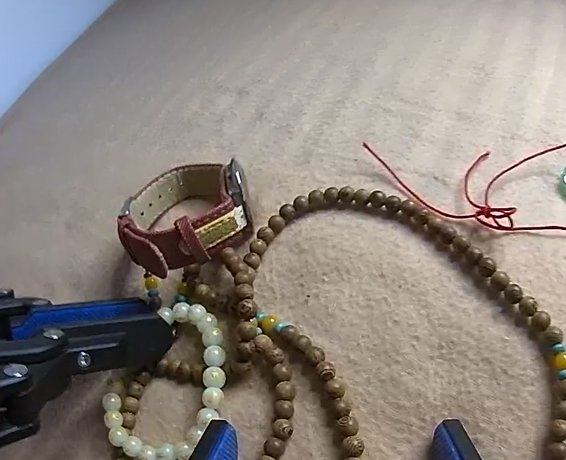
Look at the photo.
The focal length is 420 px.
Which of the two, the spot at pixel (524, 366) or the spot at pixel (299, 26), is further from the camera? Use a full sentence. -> Of the spot at pixel (524, 366) and the spot at pixel (299, 26), the one farther from the camera is the spot at pixel (299, 26).
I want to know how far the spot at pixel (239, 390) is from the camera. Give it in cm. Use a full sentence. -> The spot at pixel (239, 390) lies at roughly 13.5 centimetres from the camera.
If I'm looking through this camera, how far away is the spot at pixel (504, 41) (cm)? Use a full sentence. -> The spot at pixel (504, 41) is at a depth of 21.0 centimetres.
